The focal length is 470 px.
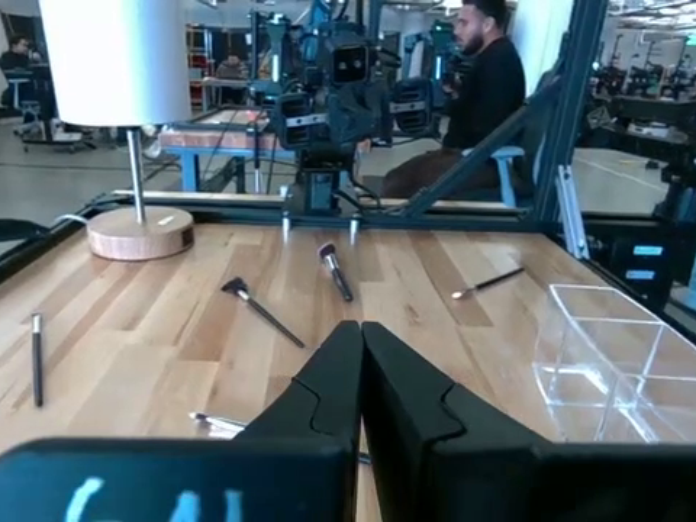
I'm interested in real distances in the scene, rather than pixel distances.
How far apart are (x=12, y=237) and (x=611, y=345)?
0.703 metres

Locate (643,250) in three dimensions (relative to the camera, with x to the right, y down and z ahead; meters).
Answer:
(0.497, -0.018, 0.813)

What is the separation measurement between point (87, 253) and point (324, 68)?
0.384 metres

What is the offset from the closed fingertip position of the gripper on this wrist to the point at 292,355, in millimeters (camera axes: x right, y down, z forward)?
(-54, 64, 305)

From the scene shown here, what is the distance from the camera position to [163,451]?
0.033 meters

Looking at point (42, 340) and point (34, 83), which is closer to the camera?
point (42, 340)

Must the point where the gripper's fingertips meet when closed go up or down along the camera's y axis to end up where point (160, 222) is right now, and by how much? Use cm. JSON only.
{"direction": "up", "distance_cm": 7.3}

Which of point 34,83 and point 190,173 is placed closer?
point 190,173

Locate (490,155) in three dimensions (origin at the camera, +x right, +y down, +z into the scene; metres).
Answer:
(0.224, -0.166, 0.754)

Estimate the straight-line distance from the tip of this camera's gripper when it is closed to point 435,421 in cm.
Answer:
4.7

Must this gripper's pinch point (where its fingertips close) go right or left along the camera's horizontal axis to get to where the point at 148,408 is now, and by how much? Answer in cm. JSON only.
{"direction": "left", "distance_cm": 15.3}

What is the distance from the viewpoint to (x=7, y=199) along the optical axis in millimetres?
3220

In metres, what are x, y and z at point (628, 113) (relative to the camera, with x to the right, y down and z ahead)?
(0.555, -0.292, 0.956)

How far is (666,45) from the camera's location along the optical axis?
10.296 feet

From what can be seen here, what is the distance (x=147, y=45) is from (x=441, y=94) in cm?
35.0

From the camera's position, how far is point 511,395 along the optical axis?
1.267 ft

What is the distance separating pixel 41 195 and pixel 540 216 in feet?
11.894

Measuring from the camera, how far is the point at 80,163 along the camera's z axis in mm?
4096

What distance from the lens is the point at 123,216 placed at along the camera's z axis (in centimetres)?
64.6

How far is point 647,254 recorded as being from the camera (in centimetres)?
81.5

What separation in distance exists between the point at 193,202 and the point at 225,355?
18.28 inches

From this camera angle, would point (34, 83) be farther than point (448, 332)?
Yes

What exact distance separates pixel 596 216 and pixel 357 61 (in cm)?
53.0

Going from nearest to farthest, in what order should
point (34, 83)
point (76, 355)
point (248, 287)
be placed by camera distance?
point (76, 355) → point (248, 287) → point (34, 83)

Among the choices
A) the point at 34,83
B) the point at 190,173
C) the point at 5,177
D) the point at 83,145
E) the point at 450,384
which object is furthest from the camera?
the point at 83,145

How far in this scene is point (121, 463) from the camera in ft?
0.109

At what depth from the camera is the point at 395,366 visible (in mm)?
82
